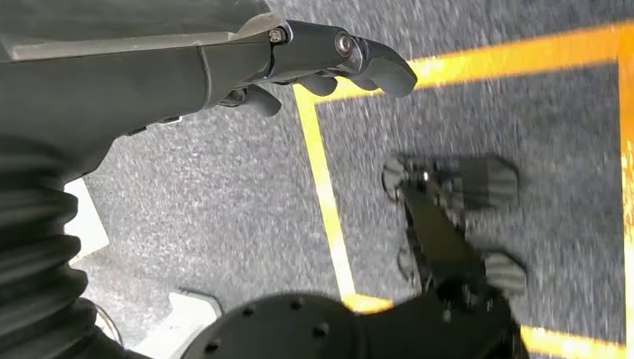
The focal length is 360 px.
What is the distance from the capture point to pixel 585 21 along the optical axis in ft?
1.01

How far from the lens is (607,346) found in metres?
0.38

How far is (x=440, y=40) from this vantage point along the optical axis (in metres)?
0.37

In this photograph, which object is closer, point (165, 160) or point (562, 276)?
point (562, 276)

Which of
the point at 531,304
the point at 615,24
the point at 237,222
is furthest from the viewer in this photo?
the point at 237,222

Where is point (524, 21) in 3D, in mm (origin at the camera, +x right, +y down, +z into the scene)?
(193, -148, 330)

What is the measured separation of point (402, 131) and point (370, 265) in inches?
8.02

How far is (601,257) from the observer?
35.8 cm

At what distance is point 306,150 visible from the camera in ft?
1.69

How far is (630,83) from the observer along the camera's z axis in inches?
12.09

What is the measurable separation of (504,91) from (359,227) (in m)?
0.25

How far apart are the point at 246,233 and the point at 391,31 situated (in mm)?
405

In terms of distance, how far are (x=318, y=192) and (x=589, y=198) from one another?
319mm

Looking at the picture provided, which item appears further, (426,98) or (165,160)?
(165,160)

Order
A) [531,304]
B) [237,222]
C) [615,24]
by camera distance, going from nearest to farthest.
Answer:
[615,24], [531,304], [237,222]

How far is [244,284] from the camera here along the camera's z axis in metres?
0.67

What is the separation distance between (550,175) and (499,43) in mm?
141

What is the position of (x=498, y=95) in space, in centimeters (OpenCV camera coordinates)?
(18.3, -8.5, 35.9)

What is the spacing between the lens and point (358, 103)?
1.453ft

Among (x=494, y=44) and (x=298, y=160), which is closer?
(x=494, y=44)

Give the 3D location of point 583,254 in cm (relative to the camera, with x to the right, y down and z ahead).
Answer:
(27.3, 7.6, 36.5)

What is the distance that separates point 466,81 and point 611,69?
0.389ft

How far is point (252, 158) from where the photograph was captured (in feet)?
1.87
